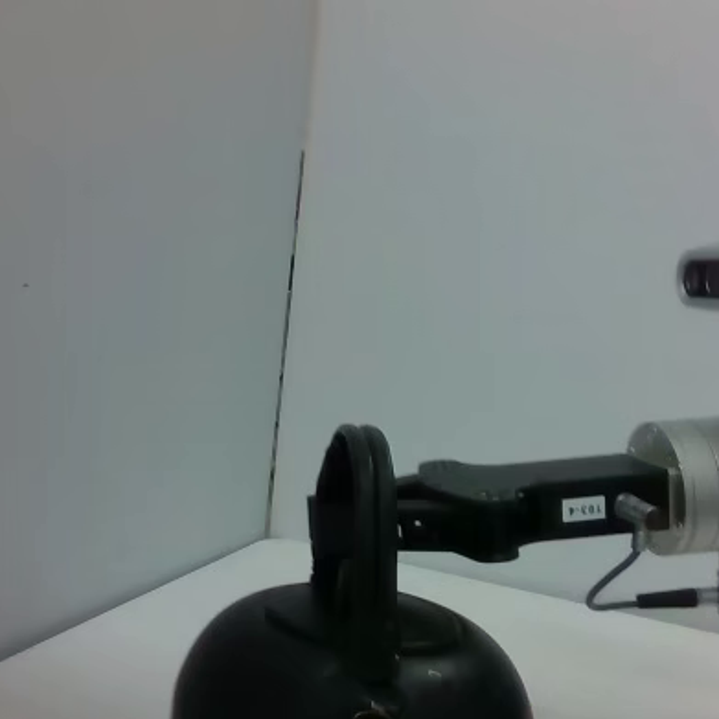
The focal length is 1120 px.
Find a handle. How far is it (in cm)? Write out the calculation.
Position in the image: (365, 574)
Opposite edges: (352, 425), (355, 675)
Size in the image = √((355 - 352)² + (675 - 425)²) = 250 px
Actual size ≈ 8.7 cm
Distance = focal length · actual size / size in the image = 1120 · 8.7 / 250 = 39.0 cm
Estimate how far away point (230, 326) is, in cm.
81.4
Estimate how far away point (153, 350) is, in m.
0.726
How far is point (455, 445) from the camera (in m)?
0.857
